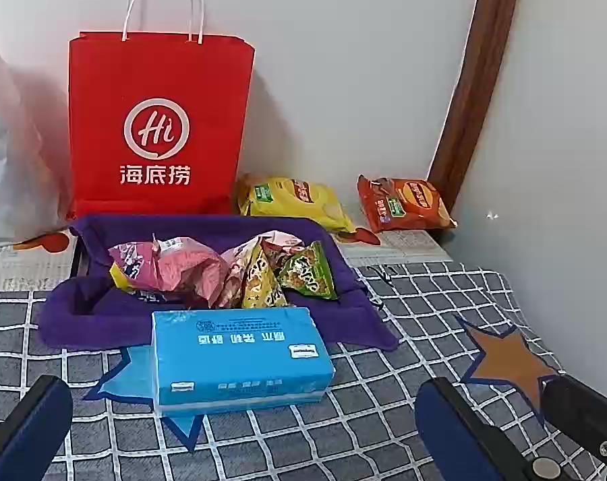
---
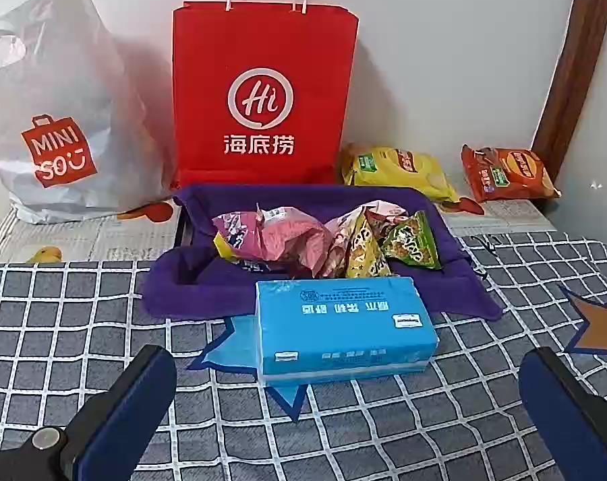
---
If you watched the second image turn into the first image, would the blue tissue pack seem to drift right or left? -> Left
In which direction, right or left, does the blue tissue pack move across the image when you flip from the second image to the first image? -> Left
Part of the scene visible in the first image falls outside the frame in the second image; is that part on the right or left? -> Right
